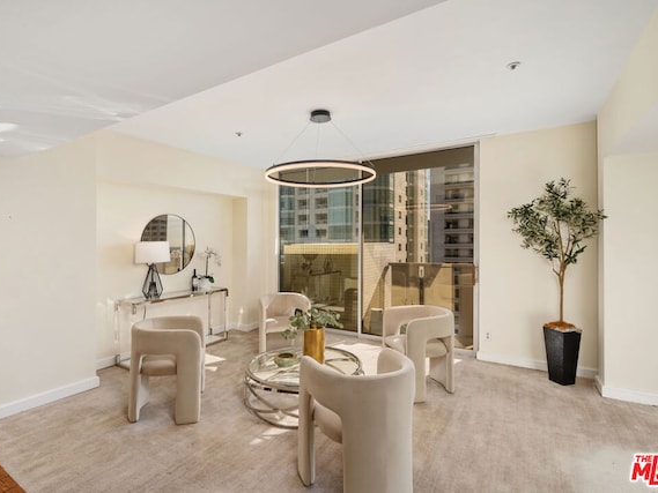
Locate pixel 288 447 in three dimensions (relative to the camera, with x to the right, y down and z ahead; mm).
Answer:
(-306, 1500, 2549)

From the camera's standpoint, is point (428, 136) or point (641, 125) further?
point (428, 136)

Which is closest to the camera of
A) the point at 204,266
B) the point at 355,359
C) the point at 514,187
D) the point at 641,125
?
the point at 641,125

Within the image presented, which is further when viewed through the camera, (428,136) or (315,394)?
(428,136)

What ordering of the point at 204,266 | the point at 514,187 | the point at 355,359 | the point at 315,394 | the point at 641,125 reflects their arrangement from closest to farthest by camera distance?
the point at 315,394 < the point at 641,125 < the point at 355,359 < the point at 514,187 < the point at 204,266

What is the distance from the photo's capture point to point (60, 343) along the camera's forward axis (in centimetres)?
329

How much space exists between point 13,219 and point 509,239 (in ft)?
17.3

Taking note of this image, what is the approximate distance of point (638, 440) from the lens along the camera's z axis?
2.72m

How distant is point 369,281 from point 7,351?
14.4ft

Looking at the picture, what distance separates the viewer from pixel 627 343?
3412 mm

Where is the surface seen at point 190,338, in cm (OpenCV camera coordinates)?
(-115, 76, 279)

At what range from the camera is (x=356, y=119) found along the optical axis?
3745mm

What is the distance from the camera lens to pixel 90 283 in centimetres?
354

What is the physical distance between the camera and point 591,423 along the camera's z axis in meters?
2.97

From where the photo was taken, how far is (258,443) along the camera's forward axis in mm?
2575

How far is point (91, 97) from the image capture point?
5.89 ft

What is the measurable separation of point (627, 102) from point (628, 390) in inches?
104

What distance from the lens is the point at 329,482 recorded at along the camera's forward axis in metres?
2.19

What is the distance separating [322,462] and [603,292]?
322 centimetres

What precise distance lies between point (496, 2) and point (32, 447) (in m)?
4.29

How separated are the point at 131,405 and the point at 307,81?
308cm

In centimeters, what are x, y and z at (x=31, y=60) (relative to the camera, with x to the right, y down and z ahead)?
(-127, -80, 142)

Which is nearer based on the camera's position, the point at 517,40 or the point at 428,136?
the point at 517,40
